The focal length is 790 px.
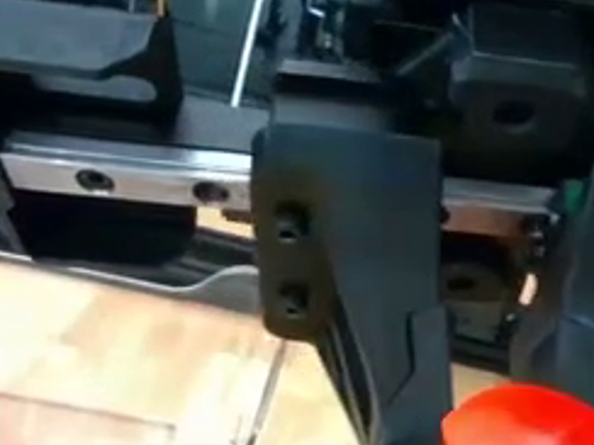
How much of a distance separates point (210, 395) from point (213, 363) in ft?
0.10

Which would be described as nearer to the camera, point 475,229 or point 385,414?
point 385,414

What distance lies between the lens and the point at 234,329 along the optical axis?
1.816 ft

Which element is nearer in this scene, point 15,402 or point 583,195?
point 583,195

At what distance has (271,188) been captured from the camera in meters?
0.14

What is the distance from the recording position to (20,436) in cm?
43.8

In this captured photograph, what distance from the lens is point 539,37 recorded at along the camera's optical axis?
0.14 m

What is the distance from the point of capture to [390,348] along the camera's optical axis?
0.437 ft

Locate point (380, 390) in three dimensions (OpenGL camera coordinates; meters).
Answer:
(0.014, -0.028, -0.130)

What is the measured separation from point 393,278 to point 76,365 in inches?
15.64

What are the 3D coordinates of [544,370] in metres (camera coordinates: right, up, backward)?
(0.041, -0.024, -0.125)

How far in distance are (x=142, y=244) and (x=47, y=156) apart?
1.18 inches

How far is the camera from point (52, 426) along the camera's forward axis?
448 millimetres

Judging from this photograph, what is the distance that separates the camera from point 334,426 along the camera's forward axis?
1.561ft

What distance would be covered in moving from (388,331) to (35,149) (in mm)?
70

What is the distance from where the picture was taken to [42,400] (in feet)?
1.53

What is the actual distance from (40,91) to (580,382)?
107mm

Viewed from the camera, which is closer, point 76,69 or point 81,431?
point 76,69

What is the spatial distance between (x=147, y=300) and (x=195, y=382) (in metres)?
0.09

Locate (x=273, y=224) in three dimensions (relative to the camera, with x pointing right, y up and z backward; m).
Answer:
(-0.004, -0.001, -0.147)

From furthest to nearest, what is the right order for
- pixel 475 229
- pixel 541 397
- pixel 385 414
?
pixel 475 229, pixel 385 414, pixel 541 397

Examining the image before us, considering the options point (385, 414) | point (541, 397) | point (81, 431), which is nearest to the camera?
point (541, 397)

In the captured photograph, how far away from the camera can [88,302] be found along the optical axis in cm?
55.6
